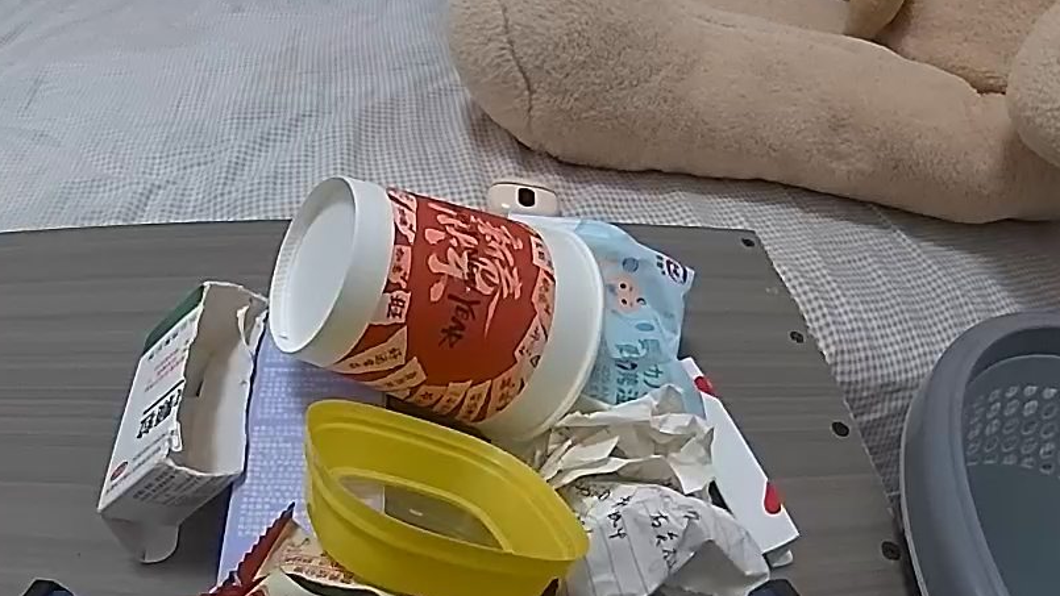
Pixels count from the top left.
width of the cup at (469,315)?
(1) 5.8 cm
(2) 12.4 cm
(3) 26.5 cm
(1) 5.8 cm
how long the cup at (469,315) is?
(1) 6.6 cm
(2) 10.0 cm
(2) 10.0 cm
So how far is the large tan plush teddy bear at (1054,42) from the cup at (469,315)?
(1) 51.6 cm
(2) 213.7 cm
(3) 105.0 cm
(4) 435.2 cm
(1) 51.6 cm
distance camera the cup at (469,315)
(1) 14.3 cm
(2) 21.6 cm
(2) 21.6 cm
